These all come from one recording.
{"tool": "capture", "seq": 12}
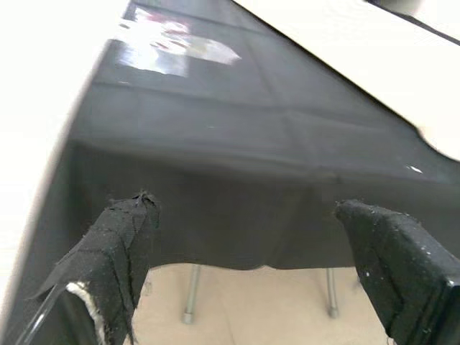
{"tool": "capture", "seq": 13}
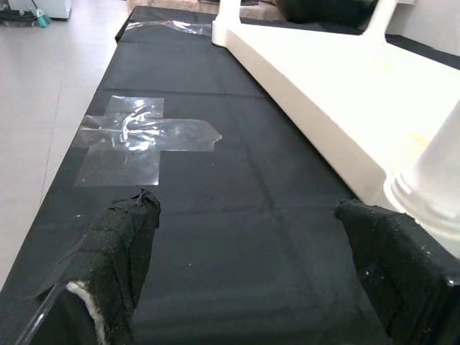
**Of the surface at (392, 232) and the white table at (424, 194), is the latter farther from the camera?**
Yes

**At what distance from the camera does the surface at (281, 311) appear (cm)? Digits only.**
14.5

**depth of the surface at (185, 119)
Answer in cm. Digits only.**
28.1

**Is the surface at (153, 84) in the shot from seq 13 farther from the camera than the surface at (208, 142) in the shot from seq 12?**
Yes

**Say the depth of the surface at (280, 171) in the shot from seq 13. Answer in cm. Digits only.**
23.3

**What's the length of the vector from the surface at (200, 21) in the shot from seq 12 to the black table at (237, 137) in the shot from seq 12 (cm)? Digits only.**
21.3

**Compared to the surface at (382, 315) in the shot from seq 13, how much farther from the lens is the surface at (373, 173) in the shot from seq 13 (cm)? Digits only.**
12.8

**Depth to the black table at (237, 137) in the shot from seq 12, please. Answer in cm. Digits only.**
20.9

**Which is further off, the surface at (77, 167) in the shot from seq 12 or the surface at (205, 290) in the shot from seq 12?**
surface at (205, 290) in the shot from seq 12

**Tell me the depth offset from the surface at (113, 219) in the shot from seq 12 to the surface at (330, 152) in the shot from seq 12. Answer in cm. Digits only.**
15.1

